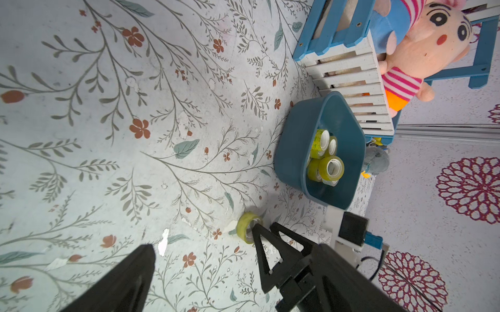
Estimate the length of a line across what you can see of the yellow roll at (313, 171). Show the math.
True size ≈ 4.5 cm
Edges: (312, 159), (315, 180)
Size in the image = √((315 − 312)² + (180 − 159)²) = 21 px
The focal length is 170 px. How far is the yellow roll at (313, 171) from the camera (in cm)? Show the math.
Depth = focal length × true size / size in the image = 170 × 4.5 / 21 = 36.4 cm
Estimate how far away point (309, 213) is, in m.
0.423
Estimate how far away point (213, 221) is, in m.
0.243
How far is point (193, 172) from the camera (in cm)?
21.2
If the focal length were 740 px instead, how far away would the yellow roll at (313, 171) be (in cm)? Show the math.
Depth = focal length × true size / size in the image = 740 × 4.5 / 21 = 158.6 cm
